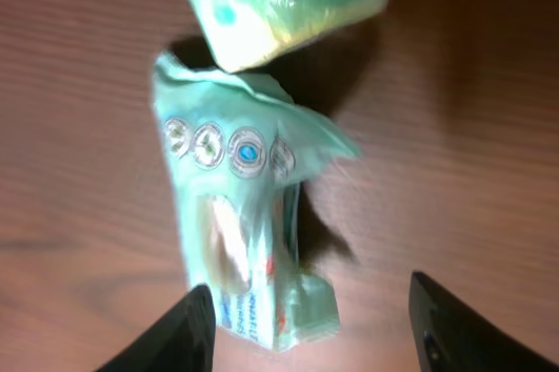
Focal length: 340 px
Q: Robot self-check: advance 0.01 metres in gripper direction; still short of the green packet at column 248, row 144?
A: Yes
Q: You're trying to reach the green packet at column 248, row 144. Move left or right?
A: Horizontally, the green packet at column 248, row 144 is offset from the gripper to the left.
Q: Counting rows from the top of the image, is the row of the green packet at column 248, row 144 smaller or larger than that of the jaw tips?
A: The row number is smaller for the green packet at column 248, row 144.
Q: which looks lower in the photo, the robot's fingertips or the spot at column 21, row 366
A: In the photo, the spot at column 21, row 366 appears lower than the robot's fingertips.
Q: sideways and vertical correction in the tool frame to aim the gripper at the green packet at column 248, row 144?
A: The in-plane displacement from the gripper axis to the green packet at column 248, row 144 amounts to 0.016 metres left and 0.038 metres up.
